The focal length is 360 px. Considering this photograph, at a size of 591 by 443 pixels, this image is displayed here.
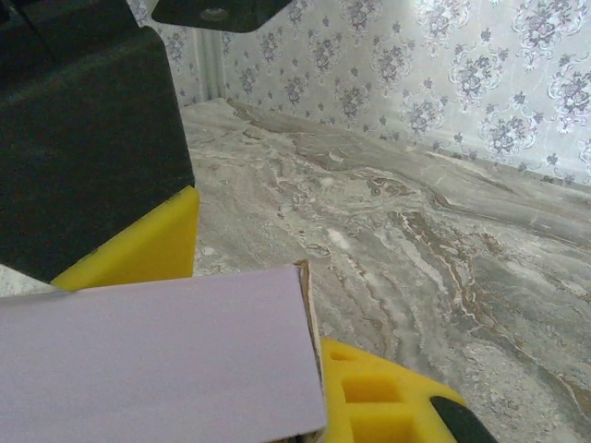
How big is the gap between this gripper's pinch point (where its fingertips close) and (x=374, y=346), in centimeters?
15.2

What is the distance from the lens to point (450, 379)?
211 mm

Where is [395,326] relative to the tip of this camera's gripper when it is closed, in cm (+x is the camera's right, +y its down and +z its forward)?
(6.6, 3.5, 15.1)

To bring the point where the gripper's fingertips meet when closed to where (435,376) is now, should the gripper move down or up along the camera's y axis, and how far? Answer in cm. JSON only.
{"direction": "down", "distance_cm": 5.6}

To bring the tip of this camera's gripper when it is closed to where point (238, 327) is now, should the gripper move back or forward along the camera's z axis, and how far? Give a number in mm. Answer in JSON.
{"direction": "back", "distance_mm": 31}

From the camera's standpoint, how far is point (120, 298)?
0.066m

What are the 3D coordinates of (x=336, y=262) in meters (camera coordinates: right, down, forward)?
(0.033, 0.034, 0.299)

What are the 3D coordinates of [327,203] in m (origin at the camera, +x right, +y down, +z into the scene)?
(0.032, -0.019, 0.378)

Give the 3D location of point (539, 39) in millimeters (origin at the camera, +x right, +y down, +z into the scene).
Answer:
(275, -207, 404)

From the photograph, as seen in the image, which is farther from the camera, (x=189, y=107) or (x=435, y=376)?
(x=189, y=107)

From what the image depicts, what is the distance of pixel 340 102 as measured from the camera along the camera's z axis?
0.592 meters

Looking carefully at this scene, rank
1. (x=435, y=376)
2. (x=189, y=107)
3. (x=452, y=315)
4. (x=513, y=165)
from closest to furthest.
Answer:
(x=435, y=376) < (x=452, y=315) < (x=513, y=165) < (x=189, y=107)

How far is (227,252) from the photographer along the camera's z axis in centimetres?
30.7

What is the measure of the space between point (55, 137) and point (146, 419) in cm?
5.1

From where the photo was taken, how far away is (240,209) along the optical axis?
0.365 m

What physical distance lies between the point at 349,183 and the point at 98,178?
0.362m

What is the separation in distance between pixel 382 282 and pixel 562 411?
0.128 meters

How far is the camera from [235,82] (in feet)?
2.337

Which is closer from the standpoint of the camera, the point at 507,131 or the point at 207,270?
the point at 207,270

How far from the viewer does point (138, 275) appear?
0.083 meters

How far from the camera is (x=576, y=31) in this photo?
0.383 m

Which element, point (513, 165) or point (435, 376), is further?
point (513, 165)

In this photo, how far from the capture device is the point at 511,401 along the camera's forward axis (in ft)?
0.656

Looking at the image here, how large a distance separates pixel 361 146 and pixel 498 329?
1.067 feet

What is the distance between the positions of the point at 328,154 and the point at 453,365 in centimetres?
32.3

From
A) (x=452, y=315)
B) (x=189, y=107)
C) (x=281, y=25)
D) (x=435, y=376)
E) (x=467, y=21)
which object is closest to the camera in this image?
(x=435, y=376)
